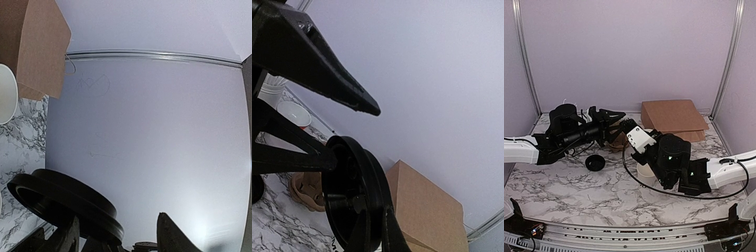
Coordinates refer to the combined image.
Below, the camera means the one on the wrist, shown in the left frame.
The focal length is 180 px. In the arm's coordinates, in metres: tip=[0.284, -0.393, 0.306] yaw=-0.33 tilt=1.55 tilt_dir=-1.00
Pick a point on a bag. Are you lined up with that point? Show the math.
Bag: at (42, 47)
Where the gripper would land if it went straight down: (113, 221)
Error right in the image ≈ 0.345 m (measured in the arm's xy plane; from this camera angle, the point appears left of the landing spot)
Error up in the image ≈ -0.129 m (measured in the arm's xy plane; from this camera angle, the point appears above the landing spot)
Image right, in the arm's axes = (cos(yaw), sin(yaw)) = (cos(-0.33), sin(-0.33)) = (0.946, -0.324)
Image up, in the arm's axes = (-sin(yaw), cos(yaw)) = (0.324, 0.946)
Move = error right × image right + error up × image up = 0.345 × (0.946, -0.324) + (-0.129) × (0.324, 0.946) = (0.285, -0.234) m
New position = tip + move = (0.284, -0.393) + (0.285, -0.234) = (0.569, -0.627) m
Length of the move = √(0.285² + (-0.234)²) = 0.369 m
Lined up (within 0.02 m)? 0.369 ≥ 0.02, so no
